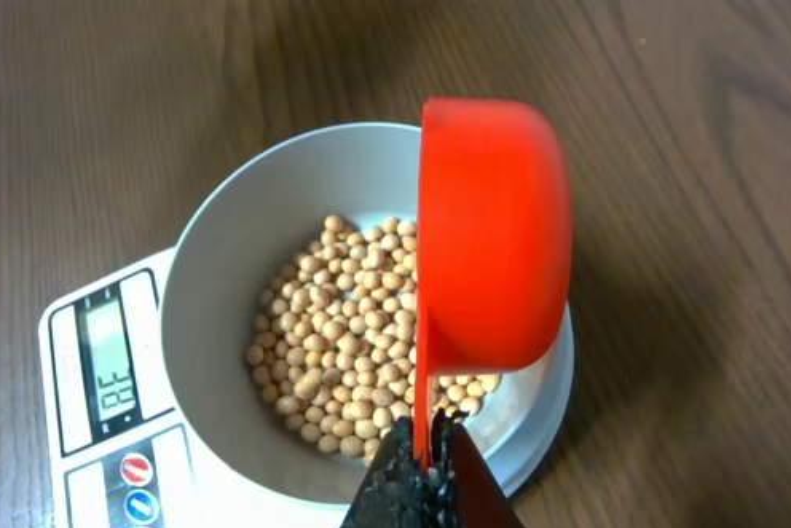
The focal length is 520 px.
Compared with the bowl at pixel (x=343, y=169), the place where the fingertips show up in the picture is lower.
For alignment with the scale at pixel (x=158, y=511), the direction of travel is left.
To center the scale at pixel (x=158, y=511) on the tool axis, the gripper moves 9.7 cm to the left and 9.0 cm down.
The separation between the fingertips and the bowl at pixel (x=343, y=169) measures 12.2 cm.
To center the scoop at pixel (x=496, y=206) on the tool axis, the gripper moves 1.6 cm to the right and 4.4 cm up.
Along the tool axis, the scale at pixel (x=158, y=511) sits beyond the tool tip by 7.1 cm.
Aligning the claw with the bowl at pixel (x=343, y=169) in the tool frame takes 2.5 cm to the left and 3.1 cm up.
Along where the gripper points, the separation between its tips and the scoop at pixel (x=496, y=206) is 2.2 cm.
